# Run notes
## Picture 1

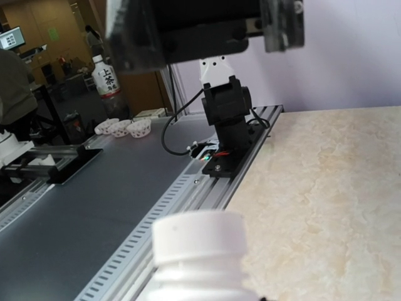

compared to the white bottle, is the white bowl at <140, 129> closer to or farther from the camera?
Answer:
farther
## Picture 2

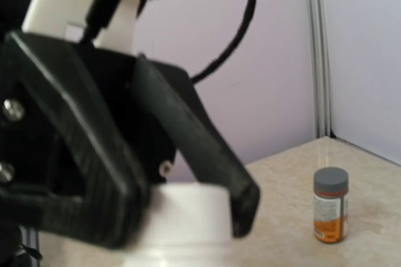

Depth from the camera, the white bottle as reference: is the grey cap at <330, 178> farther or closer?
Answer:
farther
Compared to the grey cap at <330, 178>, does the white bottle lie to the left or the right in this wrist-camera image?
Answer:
left
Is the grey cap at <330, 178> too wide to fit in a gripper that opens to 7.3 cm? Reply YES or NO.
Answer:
NO.
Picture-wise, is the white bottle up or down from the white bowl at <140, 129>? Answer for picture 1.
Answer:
down
